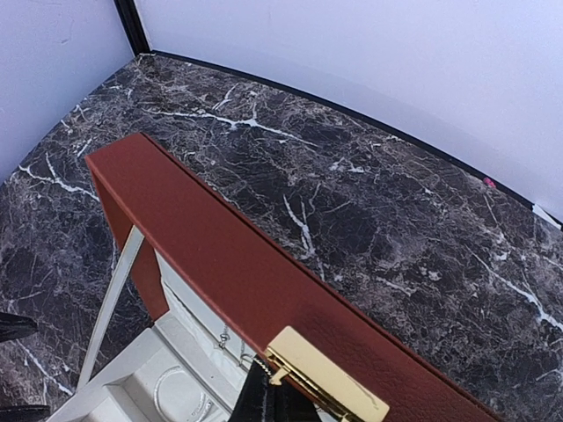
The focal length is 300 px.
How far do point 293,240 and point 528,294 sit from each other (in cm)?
30.4

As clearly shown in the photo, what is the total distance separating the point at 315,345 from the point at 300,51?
17.01 inches

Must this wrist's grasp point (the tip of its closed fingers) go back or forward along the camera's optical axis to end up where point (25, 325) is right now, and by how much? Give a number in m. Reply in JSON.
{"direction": "forward", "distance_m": 0.036}

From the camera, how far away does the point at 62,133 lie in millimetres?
439

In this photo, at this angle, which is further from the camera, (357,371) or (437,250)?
(437,250)

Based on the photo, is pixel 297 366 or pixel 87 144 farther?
pixel 87 144

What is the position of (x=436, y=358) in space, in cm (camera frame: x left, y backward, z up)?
(-16.5, -24.8, -14.8)

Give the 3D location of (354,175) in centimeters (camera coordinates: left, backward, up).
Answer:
(-9.9, -36.0, 4.5)

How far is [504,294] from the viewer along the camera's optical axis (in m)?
0.272

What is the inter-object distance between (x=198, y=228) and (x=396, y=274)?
0.863 feet

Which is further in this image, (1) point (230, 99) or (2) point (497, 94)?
(1) point (230, 99)

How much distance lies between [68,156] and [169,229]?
44.9cm

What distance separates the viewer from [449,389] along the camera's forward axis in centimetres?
6.8

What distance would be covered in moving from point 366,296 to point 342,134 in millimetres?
221

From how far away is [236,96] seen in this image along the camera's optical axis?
0.445 meters

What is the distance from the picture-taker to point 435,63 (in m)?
0.304

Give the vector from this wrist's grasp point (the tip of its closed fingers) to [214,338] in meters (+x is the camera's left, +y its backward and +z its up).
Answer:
(0.039, -0.090, -0.031)

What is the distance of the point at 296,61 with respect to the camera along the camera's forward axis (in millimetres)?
425

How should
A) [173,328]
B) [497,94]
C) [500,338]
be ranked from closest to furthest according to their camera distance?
1. [173,328]
2. [500,338]
3. [497,94]

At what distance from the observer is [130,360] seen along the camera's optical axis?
228mm

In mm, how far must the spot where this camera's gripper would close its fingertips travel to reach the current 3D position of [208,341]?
119

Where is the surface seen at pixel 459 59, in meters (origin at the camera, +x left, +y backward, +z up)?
(-0.221, -0.278, 0.181)

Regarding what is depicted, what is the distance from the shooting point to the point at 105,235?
0.334 m

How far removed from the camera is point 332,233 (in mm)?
323

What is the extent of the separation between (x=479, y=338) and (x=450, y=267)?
3.45 inches

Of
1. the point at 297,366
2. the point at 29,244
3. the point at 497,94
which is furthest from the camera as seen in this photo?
the point at 29,244

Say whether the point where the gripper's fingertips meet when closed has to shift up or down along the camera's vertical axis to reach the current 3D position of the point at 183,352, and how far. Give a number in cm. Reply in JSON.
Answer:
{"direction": "down", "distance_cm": 6.0}
